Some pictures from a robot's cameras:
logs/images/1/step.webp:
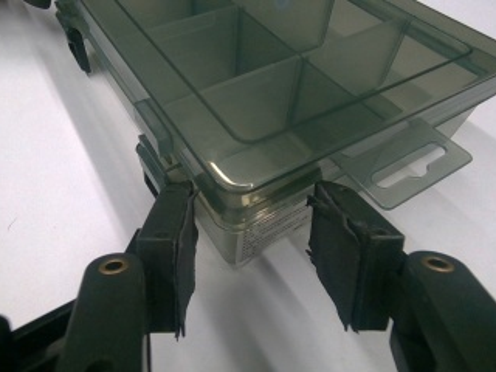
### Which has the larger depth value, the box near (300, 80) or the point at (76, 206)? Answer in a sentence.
The point at (76, 206) is further.

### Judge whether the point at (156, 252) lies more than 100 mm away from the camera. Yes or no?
no

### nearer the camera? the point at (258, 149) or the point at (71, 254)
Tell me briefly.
The point at (258, 149), it seems.

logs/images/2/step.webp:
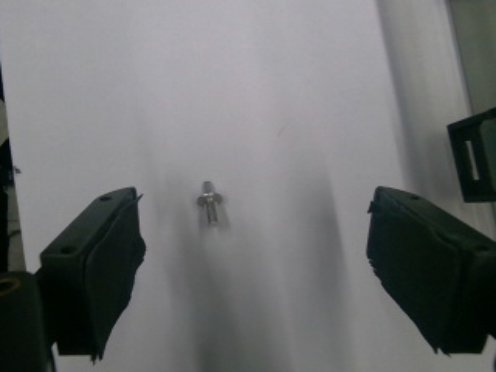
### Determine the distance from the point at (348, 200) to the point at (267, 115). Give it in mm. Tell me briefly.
Close to 42 mm.

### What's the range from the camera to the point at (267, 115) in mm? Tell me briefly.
Around 124 mm.

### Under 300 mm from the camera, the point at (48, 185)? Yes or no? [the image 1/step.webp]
yes

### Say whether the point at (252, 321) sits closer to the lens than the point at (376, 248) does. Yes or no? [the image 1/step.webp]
no

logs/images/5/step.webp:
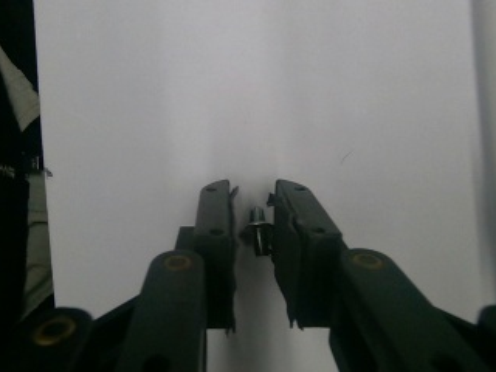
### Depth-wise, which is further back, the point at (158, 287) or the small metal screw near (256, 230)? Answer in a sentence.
The small metal screw near (256, 230) is farther.

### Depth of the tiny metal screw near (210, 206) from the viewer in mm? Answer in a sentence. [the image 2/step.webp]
That's 118 mm.

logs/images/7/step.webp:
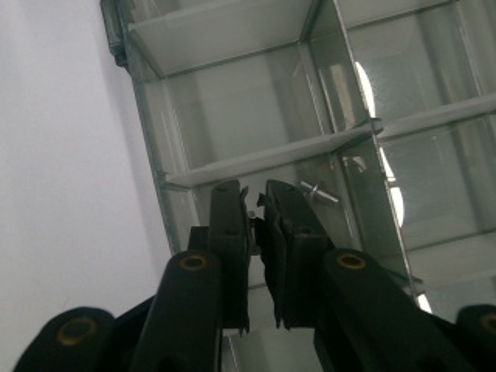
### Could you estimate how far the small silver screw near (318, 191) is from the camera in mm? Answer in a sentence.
It's roughly 137 mm from the lens.

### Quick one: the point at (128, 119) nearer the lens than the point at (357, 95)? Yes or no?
no

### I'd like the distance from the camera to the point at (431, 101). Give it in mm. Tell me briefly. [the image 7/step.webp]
About 144 mm.

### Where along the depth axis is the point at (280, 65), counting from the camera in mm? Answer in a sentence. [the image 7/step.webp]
I'd say 142 mm.

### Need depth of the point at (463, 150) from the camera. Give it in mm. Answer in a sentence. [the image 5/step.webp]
It's roughly 111 mm from the lens.

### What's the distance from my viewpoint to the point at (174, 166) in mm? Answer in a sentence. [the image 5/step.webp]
I'd say 112 mm.

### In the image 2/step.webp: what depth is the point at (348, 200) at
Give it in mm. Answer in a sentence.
It's roughly 123 mm from the lens.

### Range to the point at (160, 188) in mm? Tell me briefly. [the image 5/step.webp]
Roughly 113 mm.

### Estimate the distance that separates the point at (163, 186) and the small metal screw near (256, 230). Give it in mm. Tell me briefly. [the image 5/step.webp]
35 mm

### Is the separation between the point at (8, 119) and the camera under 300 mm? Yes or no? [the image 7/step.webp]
yes

